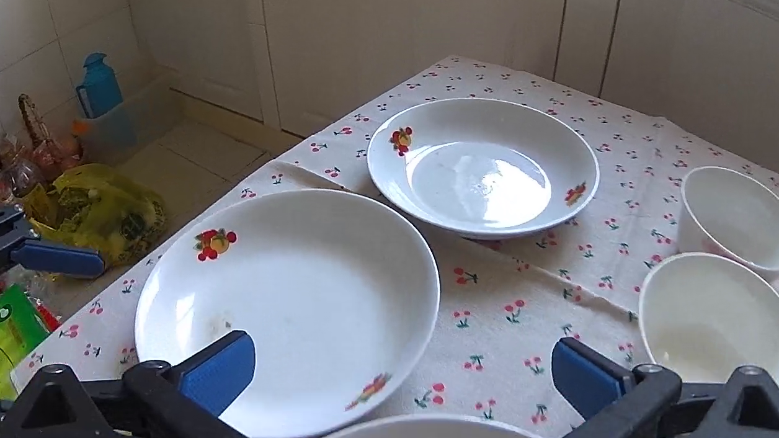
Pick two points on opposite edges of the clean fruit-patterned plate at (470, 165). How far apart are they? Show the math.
True span ≈ 17.7 cm
Edge pixels: (368, 168), (598, 168)
Span in the image = 598 - 368 = 230 px
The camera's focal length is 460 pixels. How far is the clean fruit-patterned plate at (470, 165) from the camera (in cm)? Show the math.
Distance = focal length · true span / span in the image = 460 · 17.7 / 230 = 35.4 cm
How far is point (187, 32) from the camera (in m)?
1.29
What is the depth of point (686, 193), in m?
0.29
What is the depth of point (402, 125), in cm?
39.1
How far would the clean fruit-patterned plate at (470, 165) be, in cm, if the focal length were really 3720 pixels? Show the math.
Distance = focal length · true span / span in the image = 3720 · 17.7 / 230 = 286.3 cm
